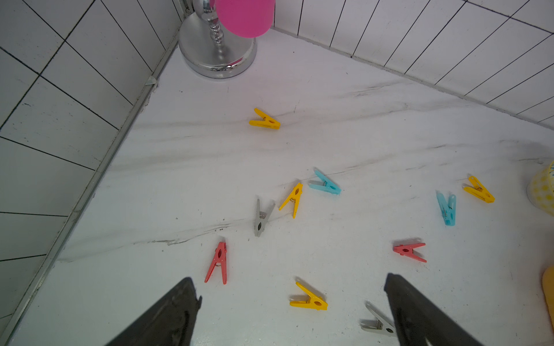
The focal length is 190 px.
Please give the horizontal and the vertical move that line up the jaws with the yellow clip at (314, 302). Tell me briefly.
Needs 1.8 inches right and 8.2 inches down to point at the yellow clip at (314, 302).

How far away is the grey clothespin at (262, 215) from the hand's fingertips? Tell me briefly.
approx 9.1 inches

What's the depth to the yellow clip at (314, 302)? Tell me briefly.
Roughly 11.6 inches.

